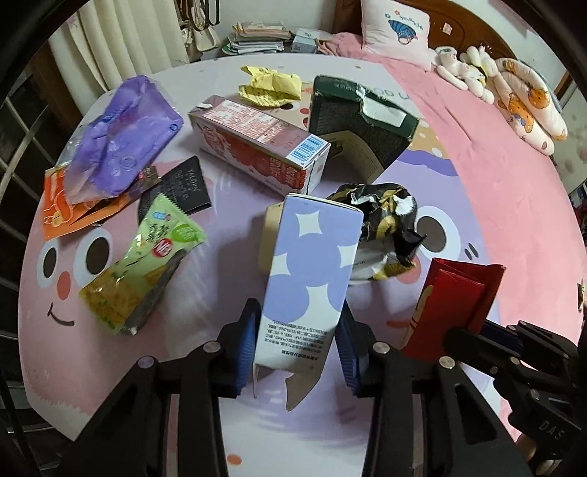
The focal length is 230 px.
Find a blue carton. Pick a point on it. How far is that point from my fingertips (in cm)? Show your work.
Where the fingertips would meet: at (291, 306), depth ≈ 13.1 cm
Blue carton: at (310, 271), depth ≈ 9.5 cm
Forward = object depth − fingertip depth = 9.5 − 13.1 = -3.6 cm
Right of the fingertips ≈ 0.8 cm
Down from the fingertips ≈ -2.5 cm
Total distance = √(forward² + right² + down²) = √((-3.6)² + 0.8² + (-2.5)²) = 4.5 cm
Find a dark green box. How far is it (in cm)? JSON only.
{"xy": [356, 121], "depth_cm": 14.6}
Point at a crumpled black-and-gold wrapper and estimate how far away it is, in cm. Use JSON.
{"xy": [385, 228], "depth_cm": 13.8}
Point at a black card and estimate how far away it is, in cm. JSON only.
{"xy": [182, 187], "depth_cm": 18.4}
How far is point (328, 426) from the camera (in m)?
0.13
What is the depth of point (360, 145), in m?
0.18
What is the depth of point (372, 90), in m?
0.29
